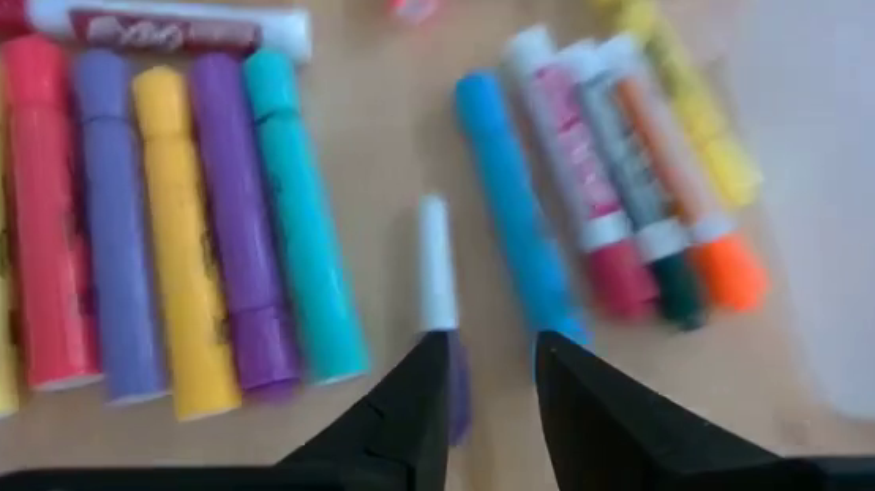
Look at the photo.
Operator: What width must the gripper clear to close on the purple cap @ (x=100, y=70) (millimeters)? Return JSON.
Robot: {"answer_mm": 17}
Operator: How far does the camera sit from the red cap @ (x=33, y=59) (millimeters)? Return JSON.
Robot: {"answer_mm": 169}
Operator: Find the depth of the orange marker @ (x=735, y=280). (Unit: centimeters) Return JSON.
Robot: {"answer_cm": 18.6}
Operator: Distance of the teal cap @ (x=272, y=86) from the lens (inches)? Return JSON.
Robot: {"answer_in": 7.1}
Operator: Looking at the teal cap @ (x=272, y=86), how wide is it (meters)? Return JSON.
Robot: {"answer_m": 0.016}
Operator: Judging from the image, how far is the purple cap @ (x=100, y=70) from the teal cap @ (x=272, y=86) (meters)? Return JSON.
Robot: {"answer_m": 0.056}
